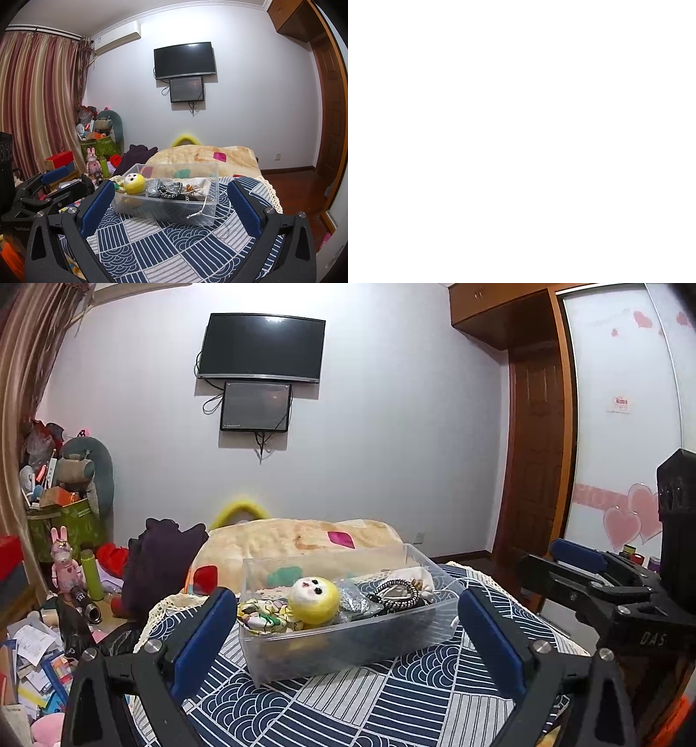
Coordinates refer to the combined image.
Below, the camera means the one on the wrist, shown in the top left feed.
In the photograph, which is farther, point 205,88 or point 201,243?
point 205,88

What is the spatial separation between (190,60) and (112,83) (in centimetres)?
117.3

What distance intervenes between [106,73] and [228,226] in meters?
2.26

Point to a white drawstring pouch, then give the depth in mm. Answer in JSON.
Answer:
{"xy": [196, 184], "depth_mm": 264}

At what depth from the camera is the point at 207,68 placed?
132.1cm

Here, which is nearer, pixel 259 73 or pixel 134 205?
pixel 134 205

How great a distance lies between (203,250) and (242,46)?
1.91m

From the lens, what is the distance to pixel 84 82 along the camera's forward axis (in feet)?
5.66

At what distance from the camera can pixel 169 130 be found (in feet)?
5.59

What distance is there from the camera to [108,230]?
246mm

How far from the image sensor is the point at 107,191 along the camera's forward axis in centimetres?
9.0

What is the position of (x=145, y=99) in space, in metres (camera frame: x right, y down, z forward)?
(-0.333, -0.587, 1.677)

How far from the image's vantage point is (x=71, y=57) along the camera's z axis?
52.66 inches

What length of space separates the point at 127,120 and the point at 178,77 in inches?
36.07

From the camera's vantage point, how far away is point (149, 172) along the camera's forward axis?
41.9cm

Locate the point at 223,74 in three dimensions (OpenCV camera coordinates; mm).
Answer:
(621, -823, 1346)

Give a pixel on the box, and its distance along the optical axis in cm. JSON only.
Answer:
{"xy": [174, 212], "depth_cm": 24.0}

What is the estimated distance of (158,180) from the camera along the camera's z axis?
292mm

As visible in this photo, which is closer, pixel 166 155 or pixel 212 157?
pixel 212 157
